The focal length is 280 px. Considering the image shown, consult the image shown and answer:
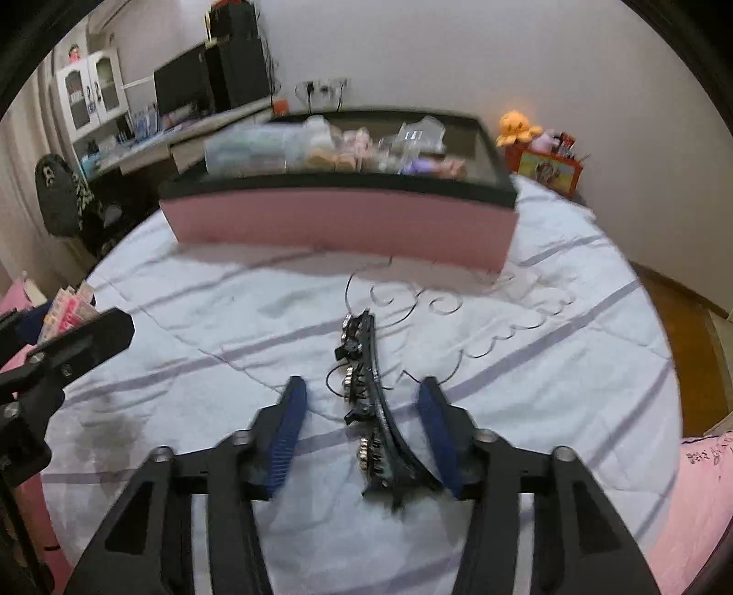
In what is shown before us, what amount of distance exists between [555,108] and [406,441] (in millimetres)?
1401

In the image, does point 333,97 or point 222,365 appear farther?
point 333,97

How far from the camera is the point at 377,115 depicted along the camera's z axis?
0.288 meters

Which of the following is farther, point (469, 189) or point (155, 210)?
point (155, 210)

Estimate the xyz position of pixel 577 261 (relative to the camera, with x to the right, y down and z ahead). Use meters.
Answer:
(0.160, -0.039, 0.160)

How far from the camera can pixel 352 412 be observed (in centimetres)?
10.7

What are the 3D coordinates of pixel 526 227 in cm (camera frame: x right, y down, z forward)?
(13.0, -6.7, 18.7)

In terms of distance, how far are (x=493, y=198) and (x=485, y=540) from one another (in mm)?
146

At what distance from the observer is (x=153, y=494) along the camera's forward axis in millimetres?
46

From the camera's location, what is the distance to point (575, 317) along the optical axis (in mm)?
130

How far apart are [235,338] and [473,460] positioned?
0.126 meters

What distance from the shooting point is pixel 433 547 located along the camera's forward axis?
72 mm

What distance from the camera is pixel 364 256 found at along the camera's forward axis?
17.6 centimetres

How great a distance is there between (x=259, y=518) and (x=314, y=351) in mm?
81

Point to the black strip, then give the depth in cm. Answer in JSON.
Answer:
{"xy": [366, 402], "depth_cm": 10.8}

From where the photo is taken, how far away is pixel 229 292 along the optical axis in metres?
0.163

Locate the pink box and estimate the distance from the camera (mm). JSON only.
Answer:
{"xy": [338, 224], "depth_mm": 168}

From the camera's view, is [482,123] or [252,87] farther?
[252,87]

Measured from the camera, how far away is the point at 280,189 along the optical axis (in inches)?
6.16
